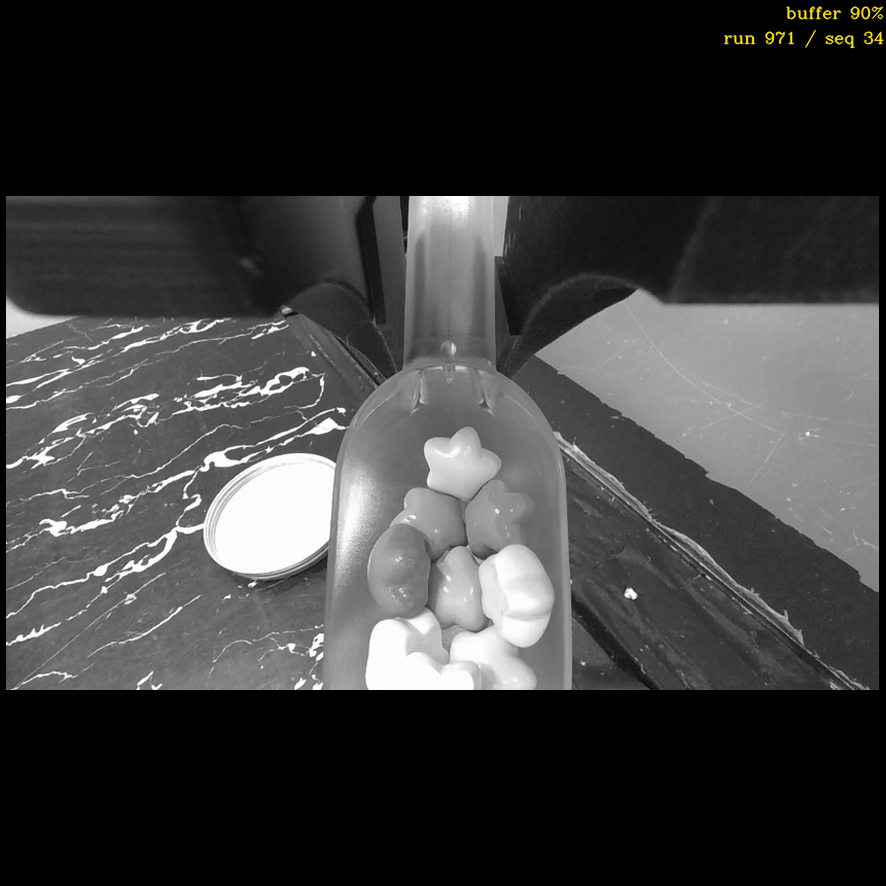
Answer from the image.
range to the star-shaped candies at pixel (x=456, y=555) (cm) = 11
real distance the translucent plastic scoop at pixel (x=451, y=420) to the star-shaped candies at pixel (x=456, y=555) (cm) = 3
